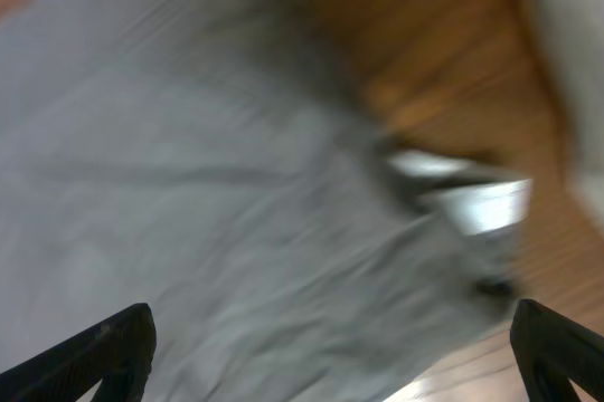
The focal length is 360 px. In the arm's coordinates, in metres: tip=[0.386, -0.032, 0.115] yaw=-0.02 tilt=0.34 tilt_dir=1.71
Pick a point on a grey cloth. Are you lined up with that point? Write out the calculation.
Grey cloth: pixel (180, 194)
Spot straight below the gripper: (342, 237)
Error right in the image ≈ -0.100 m
Error up in the image ≈ 0.025 m
Image right, in the arm's axes = (cos(yaw), sin(yaw)) = (cos(-0.02), sin(-0.02)) = (1.000, -0.020)
Image up, in the arm's axes = (-sin(yaw), cos(yaw)) = (0.020, 1.000)
Move = error right × image right + error up × image up = -0.100 × (1.000, -0.020) + 0.025 × (0.020, 1.000) = (-0.100, 0.027) m
New position = tip + move = (0.386, -0.032) + (-0.100, 0.027) = (0.286, -0.005) m
Length of the move = √((-0.100)² + 0.027²) = 0.104 m
Lined up (within 0.02 m)? 0.104 ≥ 0.02, so no
